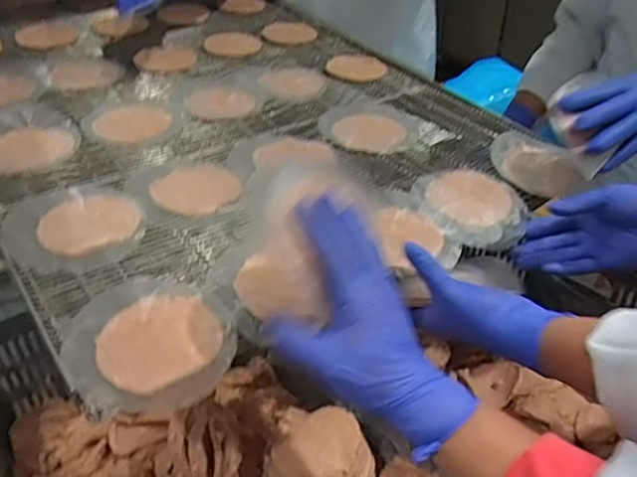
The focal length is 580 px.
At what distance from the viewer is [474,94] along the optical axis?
140.4cm

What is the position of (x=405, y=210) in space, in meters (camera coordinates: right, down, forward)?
(0.088, -0.029, 0.584)

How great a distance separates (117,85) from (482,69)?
3.045 feet

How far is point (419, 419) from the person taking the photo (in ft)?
1.172

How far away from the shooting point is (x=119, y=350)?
1.397ft

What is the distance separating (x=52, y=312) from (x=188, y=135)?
29.5cm

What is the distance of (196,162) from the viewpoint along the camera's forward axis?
653mm

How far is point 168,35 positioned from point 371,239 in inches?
26.25

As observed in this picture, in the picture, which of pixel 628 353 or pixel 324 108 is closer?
pixel 628 353

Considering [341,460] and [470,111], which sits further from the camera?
[470,111]

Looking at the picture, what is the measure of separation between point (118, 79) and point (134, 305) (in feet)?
1.473

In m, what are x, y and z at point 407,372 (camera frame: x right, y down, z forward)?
(0.057, 0.086, 0.370)

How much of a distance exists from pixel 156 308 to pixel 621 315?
33.9 centimetres

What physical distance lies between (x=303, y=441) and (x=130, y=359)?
0.676ft

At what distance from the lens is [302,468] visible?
0.523 meters

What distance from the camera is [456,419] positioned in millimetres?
363

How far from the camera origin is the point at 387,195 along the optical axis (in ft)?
1.980

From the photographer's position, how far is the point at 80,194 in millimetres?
564

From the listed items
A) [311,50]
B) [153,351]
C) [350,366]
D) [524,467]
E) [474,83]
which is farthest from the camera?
[474,83]

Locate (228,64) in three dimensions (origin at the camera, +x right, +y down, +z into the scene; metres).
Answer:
(-0.134, -0.260, 0.859)

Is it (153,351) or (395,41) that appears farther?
(395,41)

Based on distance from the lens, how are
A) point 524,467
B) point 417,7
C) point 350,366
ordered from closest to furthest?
point 524,467 → point 350,366 → point 417,7

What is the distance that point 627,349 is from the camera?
35.6 centimetres
